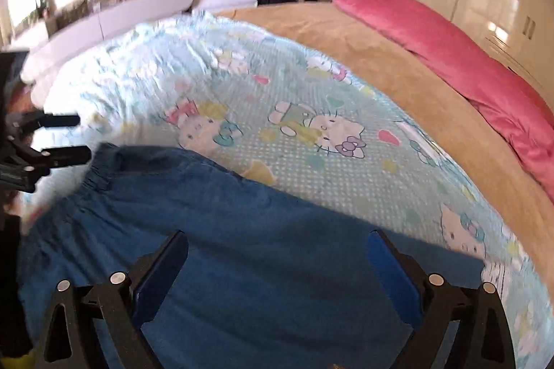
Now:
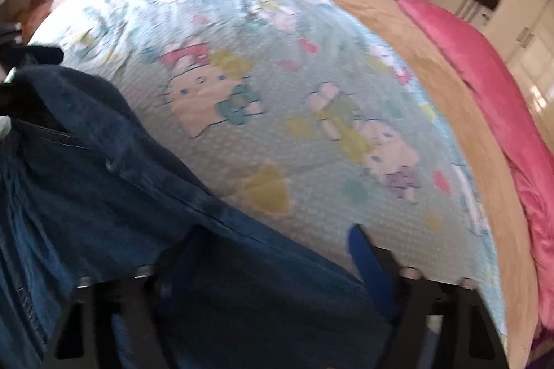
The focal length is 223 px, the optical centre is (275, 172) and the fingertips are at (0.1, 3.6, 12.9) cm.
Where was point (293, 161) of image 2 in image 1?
[269, 155]
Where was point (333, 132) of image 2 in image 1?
[290, 132]
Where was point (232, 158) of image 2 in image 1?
[232, 165]
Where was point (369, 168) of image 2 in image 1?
[322, 145]
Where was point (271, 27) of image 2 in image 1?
[231, 75]
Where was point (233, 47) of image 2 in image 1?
[211, 98]
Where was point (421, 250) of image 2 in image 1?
[381, 185]
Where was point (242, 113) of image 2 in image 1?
[231, 138]
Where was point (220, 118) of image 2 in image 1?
[218, 145]
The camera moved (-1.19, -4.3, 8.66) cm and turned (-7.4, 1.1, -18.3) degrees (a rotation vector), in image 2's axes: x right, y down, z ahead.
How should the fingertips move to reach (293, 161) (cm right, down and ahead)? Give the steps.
Same point in image 1: (269, 155)
Lens distortion: small
Corrected for the turn = (269, 155) rotated by (7.4, -1.1, 18.3) degrees = (275, 124)
Disparity in y = 124 − 161 = -37 px
Pixels from centre = 124 − 172 = -48 px
Depth = (focal length × move down − pixels from centre × move ahead) ÷ disparity = (223 × (-4.3) − (-48) × 8.66) ÷ (-37) = (-958.9 − (-415.68)) ÷ (-37) = -543.22 ÷ (-37) = 14.7 cm
Right of the camera = (x − centre x) × depth ÷ focal length = (293 − 275) × 14.7 ÷ 223 = 1.2 cm
Down from the camera = (y − centre y) × depth ÷ focal length = (161 − 172) × 14.7 ÷ 223 = -0.7 cm
Offset = (right, down, depth) − fingertips = (1.2, -0.7, 14.7) − (0.1, 3.6, 12.9) = (1.1, -4.3, 1.8) cm
Would the fingertips close on that exact spot? no
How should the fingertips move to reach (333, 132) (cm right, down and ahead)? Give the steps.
Same point in image 1: (290, 132)
Lens distortion: small
Corrected for the turn = (290, 132) rotated by (7.4, -1.1, 18.3) degrees = (303, 108)
Disparity in x = 303 − 333 = -30 px
Pixels from centre = 303 − 275 = 28 px
Depth = (focal length × move right − pixels from centre × move ahead) ÷ disparity = (223 × (-1.19) − 28 × 8.66) ÷ (-30) = (-265.37 − 242.48) ÷ (-30) = -507.85 ÷ (-30) = 16.9 cm
Right of the camera ≈ 4.6 cm
Down from the camera ≈ -3.2 cm
Offset = (right, down, depth) − fingertips = (4.6, -3.2, 16.9) − (0.1, 3.6, 12.9) = (4.5, -6.8, 4.0) cm
Would the fingertips close on that exact spot? no
